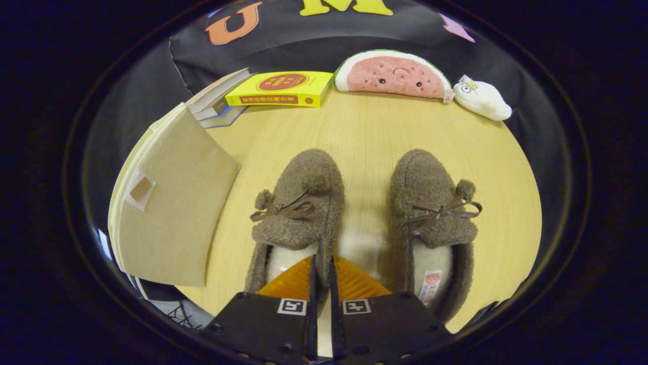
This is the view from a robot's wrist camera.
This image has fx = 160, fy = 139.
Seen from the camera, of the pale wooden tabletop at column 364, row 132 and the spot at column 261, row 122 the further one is the spot at column 261, row 122.
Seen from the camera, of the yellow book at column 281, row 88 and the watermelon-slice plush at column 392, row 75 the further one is the yellow book.
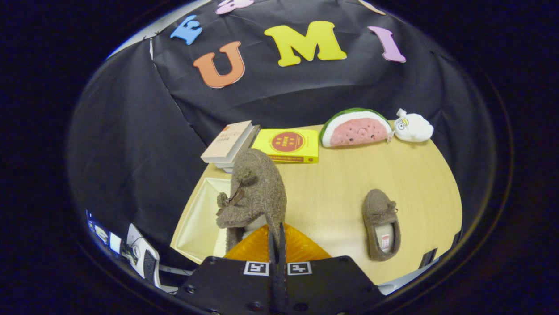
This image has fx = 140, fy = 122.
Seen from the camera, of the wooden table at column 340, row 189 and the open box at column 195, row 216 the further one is the wooden table.
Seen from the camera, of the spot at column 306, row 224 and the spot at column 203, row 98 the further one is the spot at column 203, row 98.
